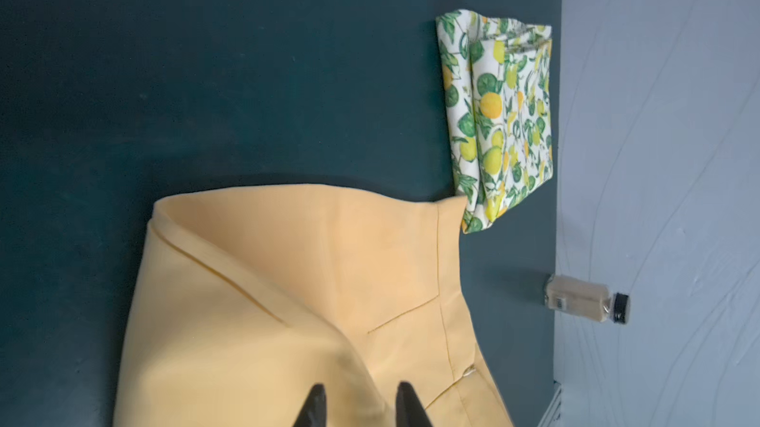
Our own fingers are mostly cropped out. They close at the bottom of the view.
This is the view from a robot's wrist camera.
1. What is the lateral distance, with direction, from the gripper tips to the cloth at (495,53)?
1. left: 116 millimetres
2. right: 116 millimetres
2.
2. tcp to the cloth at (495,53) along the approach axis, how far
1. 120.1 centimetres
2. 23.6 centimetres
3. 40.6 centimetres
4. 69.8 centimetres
2.
